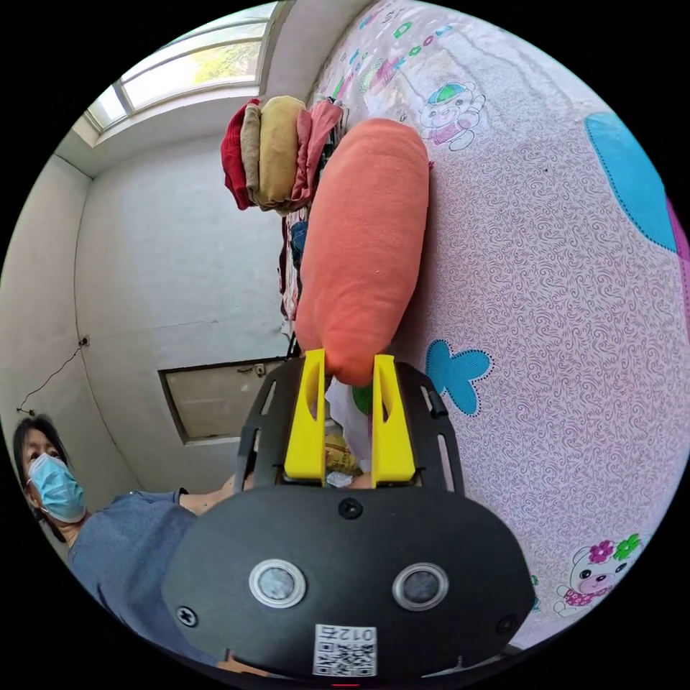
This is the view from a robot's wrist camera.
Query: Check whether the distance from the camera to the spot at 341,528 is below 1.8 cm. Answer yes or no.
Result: No.
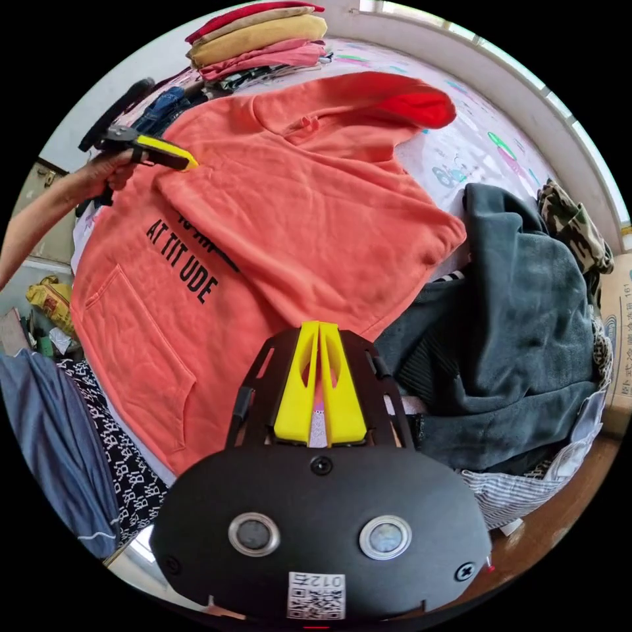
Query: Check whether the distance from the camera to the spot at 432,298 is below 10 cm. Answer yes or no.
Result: No.
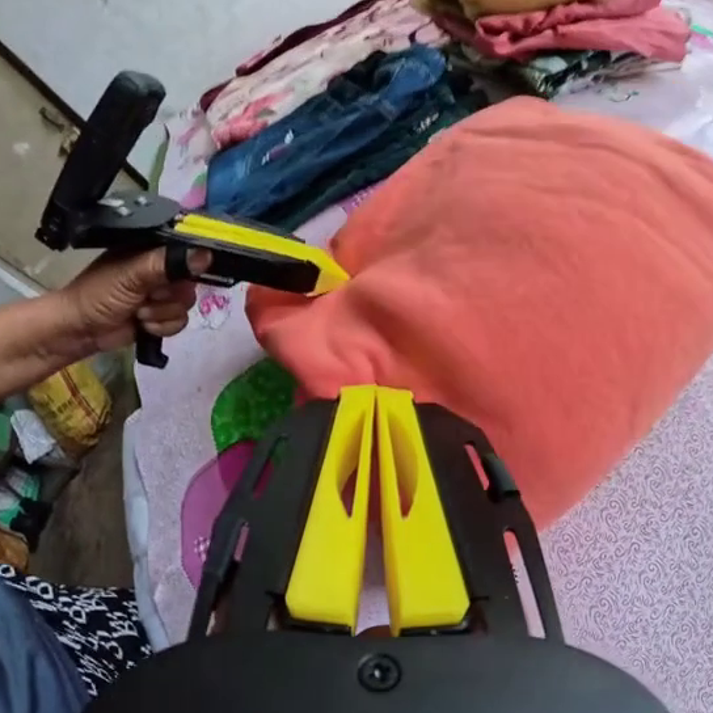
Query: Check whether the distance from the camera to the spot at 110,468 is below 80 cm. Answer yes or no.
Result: No.
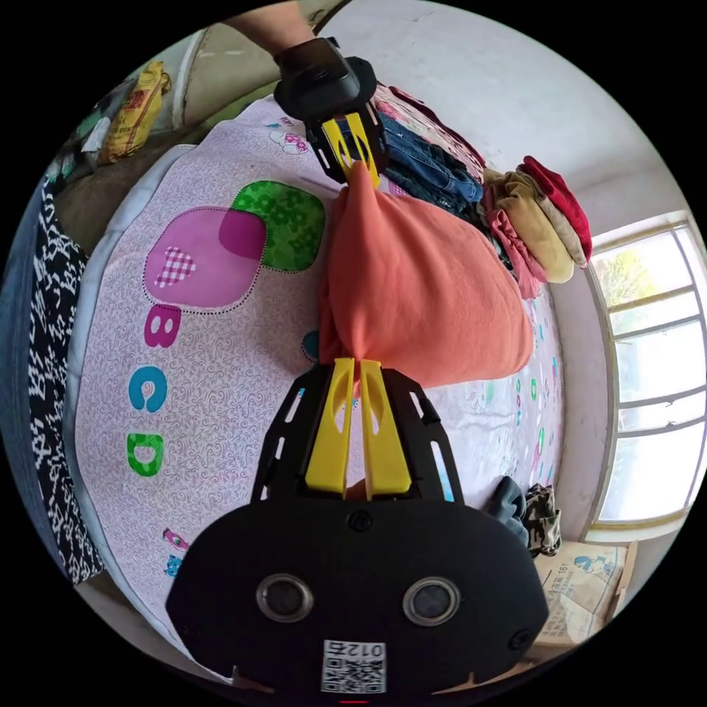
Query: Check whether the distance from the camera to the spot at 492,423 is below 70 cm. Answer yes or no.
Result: Yes.
